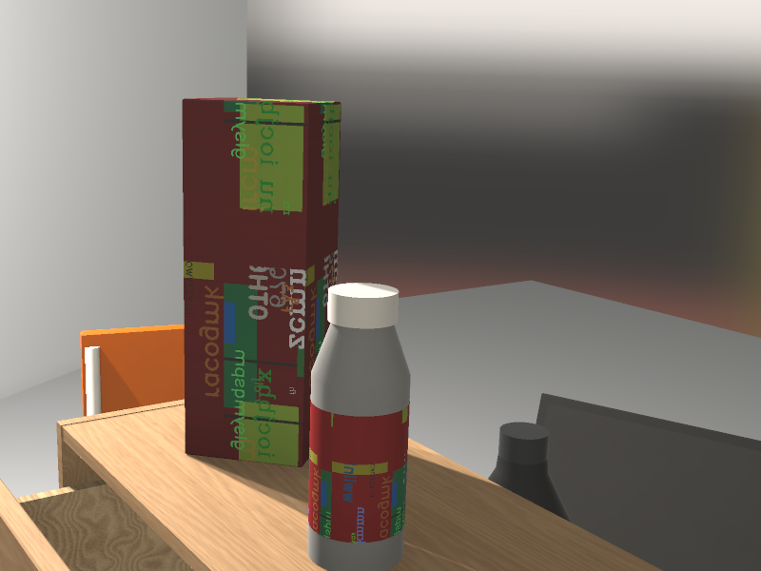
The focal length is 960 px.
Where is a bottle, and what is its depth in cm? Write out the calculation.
Position in the image: (359, 433)
Edges: (310, 425), (408, 428)
Apparent size = sqrt((408 - 310)^2 + (428 - 425)^2) = 98 px
Actual size ≈ 4.2 cm
Distance from the camera = focal length * actual size / apparent size = 960 * 4.2 / 98 = 41.1 cm
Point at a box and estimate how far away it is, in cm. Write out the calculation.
Position in the image: (256, 270)
Edges: (252, 460), (261, 99)
Apparent size = sqrt((261 - 252)^2 + (460 - 99)^2) = 361 px
Actual size ≈ 19.5 cm
Distance from the camera = focal length * actual size / apparent size = 960 * 19.5 / 361 = 51.9 cm
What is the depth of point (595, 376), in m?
4.66
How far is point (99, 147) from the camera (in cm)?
445.9
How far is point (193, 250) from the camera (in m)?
0.51
